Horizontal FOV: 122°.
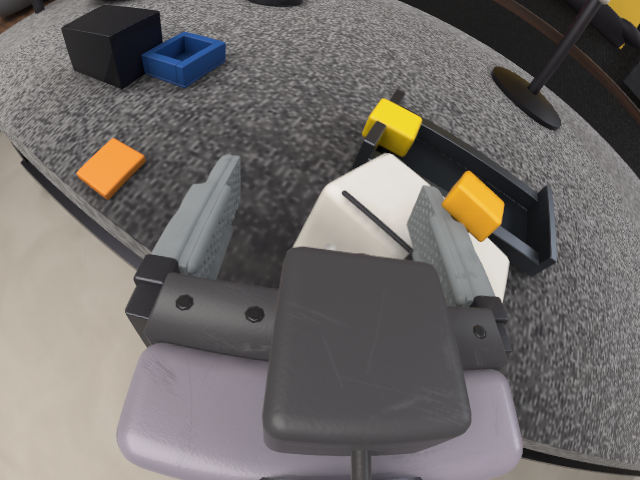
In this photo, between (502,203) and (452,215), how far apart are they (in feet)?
0.107

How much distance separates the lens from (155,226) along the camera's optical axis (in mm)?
277

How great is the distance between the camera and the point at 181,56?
41.5 centimetres

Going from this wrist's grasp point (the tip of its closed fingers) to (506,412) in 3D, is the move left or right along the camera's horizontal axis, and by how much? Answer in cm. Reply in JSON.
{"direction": "right", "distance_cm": 4.0}

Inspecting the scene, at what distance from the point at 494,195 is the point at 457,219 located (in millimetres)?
29

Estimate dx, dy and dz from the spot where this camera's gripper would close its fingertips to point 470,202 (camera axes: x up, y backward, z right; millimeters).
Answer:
(-9, 31, 64)

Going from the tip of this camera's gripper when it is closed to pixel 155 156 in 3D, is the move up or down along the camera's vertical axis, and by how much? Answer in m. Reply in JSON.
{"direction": "up", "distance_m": 0.075}

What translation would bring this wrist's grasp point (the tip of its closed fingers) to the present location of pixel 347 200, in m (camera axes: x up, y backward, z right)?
(0.000, -0.040, 0.013)

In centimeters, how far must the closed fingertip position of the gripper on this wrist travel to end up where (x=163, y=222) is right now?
20.8

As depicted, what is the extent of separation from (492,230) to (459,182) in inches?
1.08

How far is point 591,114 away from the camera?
2225mm

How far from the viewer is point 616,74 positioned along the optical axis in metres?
1.703

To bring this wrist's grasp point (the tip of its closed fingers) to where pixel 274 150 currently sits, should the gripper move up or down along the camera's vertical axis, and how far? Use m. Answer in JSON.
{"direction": "up", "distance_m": 0.083}

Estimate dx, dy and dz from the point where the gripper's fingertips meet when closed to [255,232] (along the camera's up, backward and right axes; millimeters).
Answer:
(-18, -141, -70)

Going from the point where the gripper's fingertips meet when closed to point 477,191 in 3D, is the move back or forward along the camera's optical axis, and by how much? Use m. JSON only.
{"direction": "back", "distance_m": 0.027}

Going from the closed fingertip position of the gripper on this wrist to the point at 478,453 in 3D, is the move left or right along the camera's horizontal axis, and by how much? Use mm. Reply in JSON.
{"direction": "right", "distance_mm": 29}

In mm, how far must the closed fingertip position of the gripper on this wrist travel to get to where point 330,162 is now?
216

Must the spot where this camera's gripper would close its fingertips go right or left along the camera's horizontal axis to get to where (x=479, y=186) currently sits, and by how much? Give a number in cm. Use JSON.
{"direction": "right", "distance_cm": 7.5}

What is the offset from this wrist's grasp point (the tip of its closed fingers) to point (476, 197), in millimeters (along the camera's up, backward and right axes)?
(-6, 32, 67)

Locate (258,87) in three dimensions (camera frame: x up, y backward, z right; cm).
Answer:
(23.1, -40.8, -9.3)
